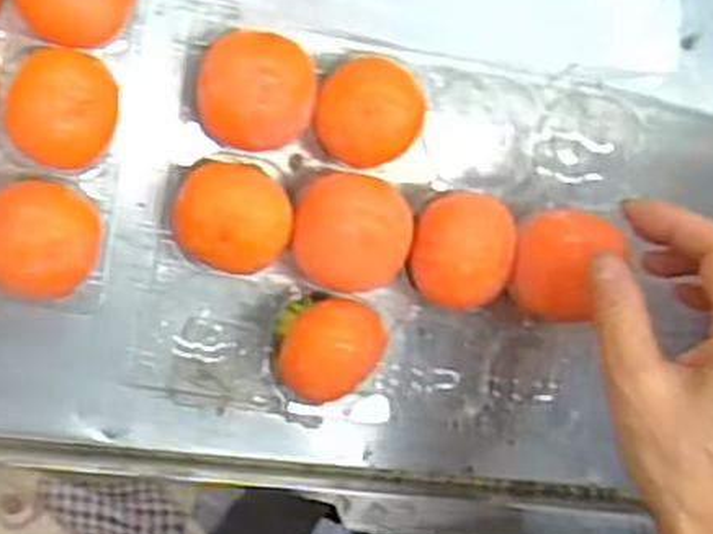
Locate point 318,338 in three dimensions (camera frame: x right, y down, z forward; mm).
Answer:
(-18, 30, 414)

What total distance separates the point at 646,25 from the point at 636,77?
2.6 cm

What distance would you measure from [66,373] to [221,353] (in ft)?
0.235

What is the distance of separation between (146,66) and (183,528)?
19.5 centimetres

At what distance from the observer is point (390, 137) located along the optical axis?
0.420 metres

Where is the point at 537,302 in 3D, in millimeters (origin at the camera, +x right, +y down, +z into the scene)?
(77, 15, 462)

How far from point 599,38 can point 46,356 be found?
29.7cm

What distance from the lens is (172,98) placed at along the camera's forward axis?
0.422 metres

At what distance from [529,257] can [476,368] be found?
2.37 inches

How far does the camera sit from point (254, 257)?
405 millimetres

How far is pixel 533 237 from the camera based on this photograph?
45.7 cm

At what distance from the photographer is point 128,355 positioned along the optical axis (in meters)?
0.434

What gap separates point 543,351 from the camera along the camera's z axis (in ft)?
1.650

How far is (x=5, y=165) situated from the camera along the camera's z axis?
38.4 cm

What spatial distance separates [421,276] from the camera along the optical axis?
43.9cm

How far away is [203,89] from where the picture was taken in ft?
1.290

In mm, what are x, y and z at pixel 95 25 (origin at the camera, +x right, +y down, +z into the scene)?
(-104, -96, 366)
